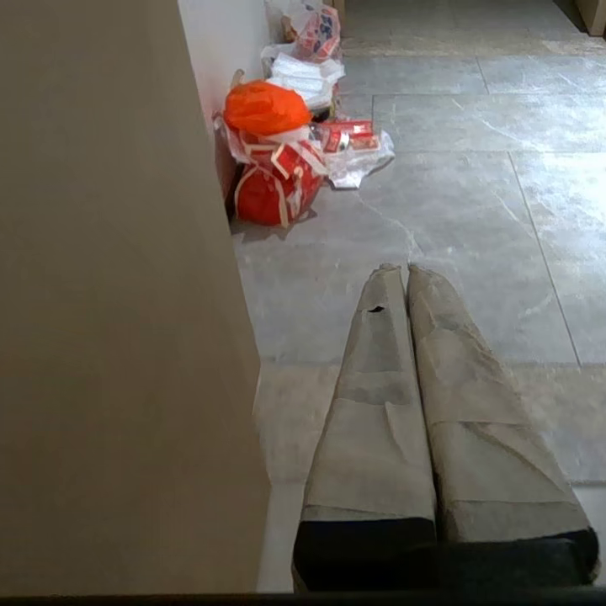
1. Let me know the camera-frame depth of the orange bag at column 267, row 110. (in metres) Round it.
1.19m
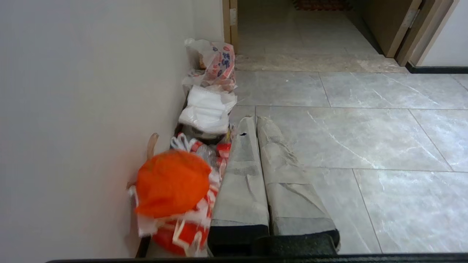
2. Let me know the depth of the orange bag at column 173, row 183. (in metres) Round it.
0.60m
